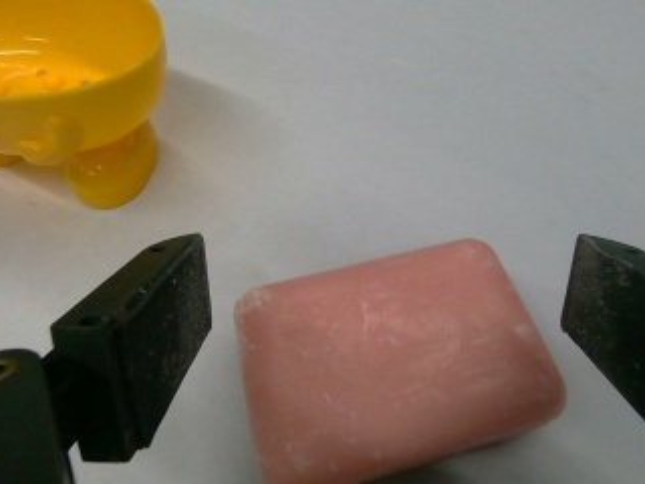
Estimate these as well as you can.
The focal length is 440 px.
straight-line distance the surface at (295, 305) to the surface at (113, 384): 2 inches
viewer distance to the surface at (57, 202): 7 inches
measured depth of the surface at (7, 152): 6 inches
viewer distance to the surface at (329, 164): 7 inches
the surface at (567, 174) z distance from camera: 7 inches
